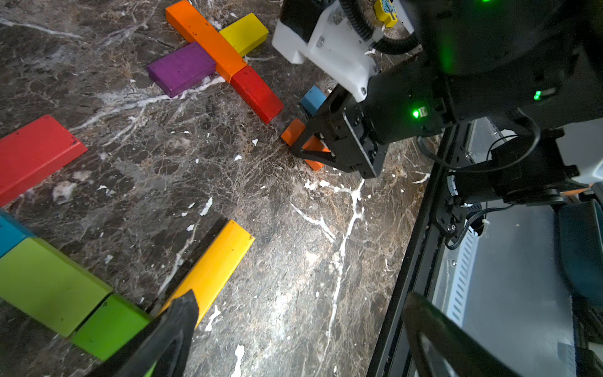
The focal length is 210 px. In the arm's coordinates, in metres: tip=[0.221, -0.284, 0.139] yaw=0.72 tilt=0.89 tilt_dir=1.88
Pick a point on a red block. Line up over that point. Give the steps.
Red block: at (248, 83)
Spot straight below the gripper: (239, 279)
Error right in the image ~ -0.011 m, ignoring height (the point only appears right of the landing spot because of the viewpoint)
Error up in the image ~ 0.196 m
Image right, in the arm's axes = (cos(yaw), sin(yaw)) = (cos(0.72), sin(0.72)) = (0.752, 0.659)
Image up, in the arm's axes = (-sin(yaw), cos(yaw)) = (-0.659, 0.752)
Move = error right * image right + error up * image up = -0.011 * (0.752, 0.659) + 0.196 * (-0.659, 0.752) = (-0.137, 0.140) m
New position = tip + move = (0.221, -0.284) + (-0.137, 0.140) = (0.084, -0.144) m
Distance to move = sqrt((-0.137)**2 + 0.140**2) = 0.196 m
Lined up already (within 0.02 m)? 0.196 >= 0.02, so no
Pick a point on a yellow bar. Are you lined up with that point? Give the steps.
Yellow bar: at (206, 279)
Spot straight below the gripper: (239, 279)
Error right in the image ~ -0.031 m
Error up in the image ~ 0.002 m
Image right, in the arm's axes = (cos(yaw), sin(yaw)) = (cos(0.72), sin(0.72)) = (0.752, 0.659)
Image up, in the arm's axes = (-sin(yaw), cos(yaw)) = (-0.659, 0.752)
Move = error right * image right + error up * image up = -0.031 * (0.752, 0.659) + 0.002 * (-0.659, 0.752) = (-0.025, -0.019) m
New position = tip + move = (0.221, -0.284) + (-0.025, -0.019) = (0.196, -0.303) m
Distance to move = sqrt((-0.025)**2 + (-0.019)**2) = 0.031 m
Lined up (within 0.02 m)? 0.031 >= 0.02, so no
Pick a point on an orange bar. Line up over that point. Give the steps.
Orange bar: at (183, 16)
Spot straight below the gripper: (239, 279)
Error right in the image ~ -0.084 m
Error up in the image ~ 0.248 m
Image right, in the arm's axes = (cos(yaw), sin(yaw)) = (cos(0.72), sin(0.72)) = (0.752, 0.659)
Image up, in the arm's axes = (-sin(yaw), cos(yaw)) = (-0.659, 0.752)
Move = error right * image right + error up * image up = -0.084 * (0.752, 0.659) + 0.248 * (-0.659, 0.752) = (-0.227, 0.131) m
New position = tip + move = (0.221, -0.284) + (-0.227, 0.131) = (-0.006, -0.153) m
Distance to move = sqrt((-0.227)**2 + 0.131**2) = 0.262 m
Lined up already (within 0.02 m)? 0.262 >= 0.02, so no
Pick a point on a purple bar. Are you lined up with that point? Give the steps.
Purple bar: at (189, 64)
Spot straight below the gripper: (239, 279)
Error right in the image ~ -0.071 m
Error up in the image ~ 0.194 m
Image right, in the arm's axes = (cos(yaw), sin(yaw)) = (cos(0.72), sin(0.72)) = (0.752, 0.659)
Image up, in the arm's axes = (-sin(yaw), cos(yaw)) = (-0.659, 0.752)
Move = error right * image right + error up * image up = -0.071 * (0.752, 0.659) + 0.194 * (-0.659, 0.752) = (-0.181, 0.099) m
New position = tip + move = (0.221, -0.284) + (-0.181, 0.099) = (0.040, -0.185) m
Distance to move = sqrt((-0.181)**2 + 0.099**2) = 0.206 m
Lined up (within 0.02 m)? 0.206 >= 0.02, so no
